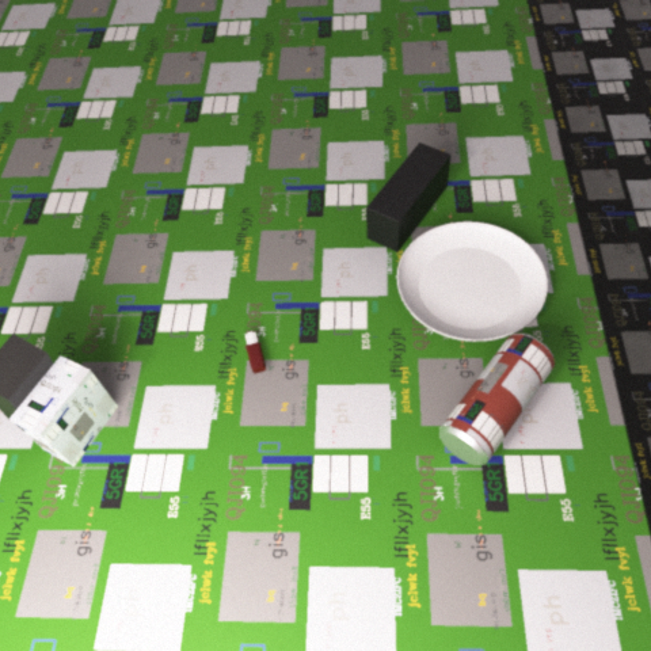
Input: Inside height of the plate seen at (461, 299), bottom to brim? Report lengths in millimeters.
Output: 17
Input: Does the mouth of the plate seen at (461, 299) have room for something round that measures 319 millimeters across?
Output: No
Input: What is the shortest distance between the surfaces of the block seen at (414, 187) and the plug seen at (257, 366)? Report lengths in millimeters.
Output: 184
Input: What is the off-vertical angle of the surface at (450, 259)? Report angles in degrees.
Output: 90
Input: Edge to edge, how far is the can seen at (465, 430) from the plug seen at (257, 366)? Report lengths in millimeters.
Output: 196
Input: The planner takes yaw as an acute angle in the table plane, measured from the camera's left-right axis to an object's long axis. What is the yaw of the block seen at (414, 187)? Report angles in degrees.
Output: 56
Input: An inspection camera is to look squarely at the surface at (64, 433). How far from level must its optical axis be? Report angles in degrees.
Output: 0
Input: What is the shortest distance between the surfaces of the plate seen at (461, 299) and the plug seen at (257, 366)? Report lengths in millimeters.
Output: 163
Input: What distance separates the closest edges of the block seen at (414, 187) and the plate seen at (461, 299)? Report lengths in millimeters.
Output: 13
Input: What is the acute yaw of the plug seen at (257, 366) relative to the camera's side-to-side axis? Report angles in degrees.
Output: 75
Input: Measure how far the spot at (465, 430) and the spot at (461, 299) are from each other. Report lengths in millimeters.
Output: 189
